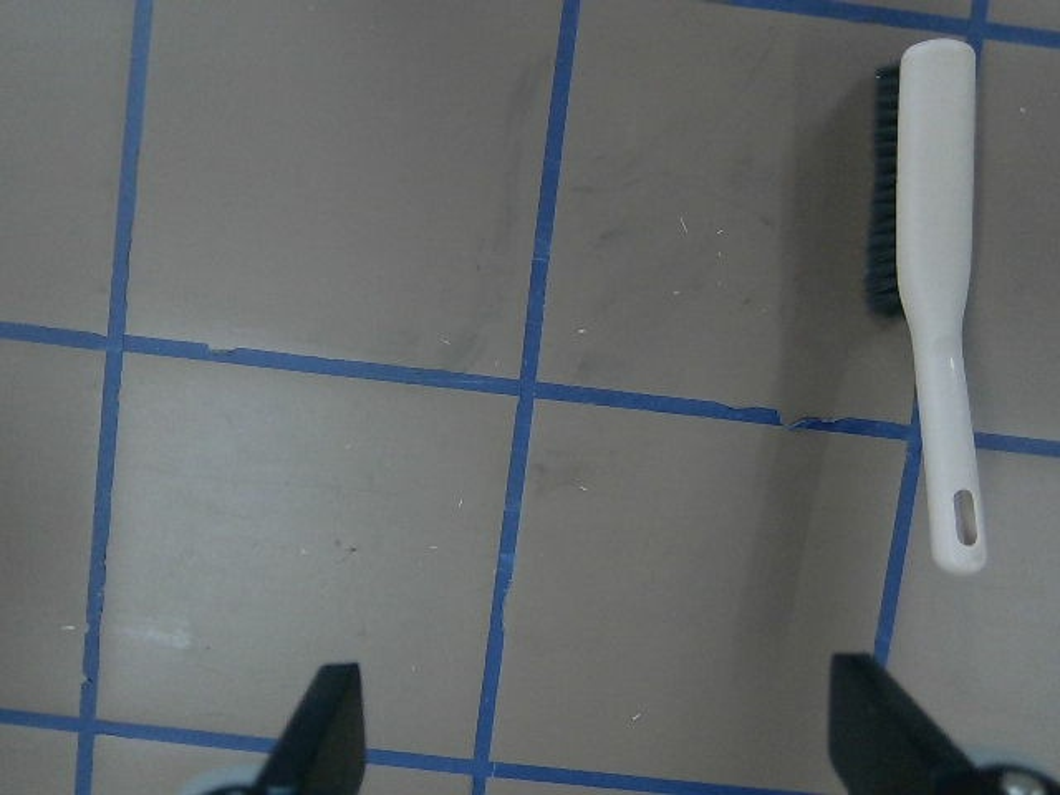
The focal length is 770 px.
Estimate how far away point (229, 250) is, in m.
0.449
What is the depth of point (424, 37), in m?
0.439
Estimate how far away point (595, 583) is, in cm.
47.0
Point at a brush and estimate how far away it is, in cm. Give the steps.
Pixel: (933, 249)
Edge pixels: (917, 45), (926, 492)
Apparent span = sqrt((926 - 917)^2 + (492 - 45)^2) = 447 px
True span ≈ 23.1 cm
Depth = focal length * true span / apparent span = 770 * 23.1 / 447 = 39.8 cm
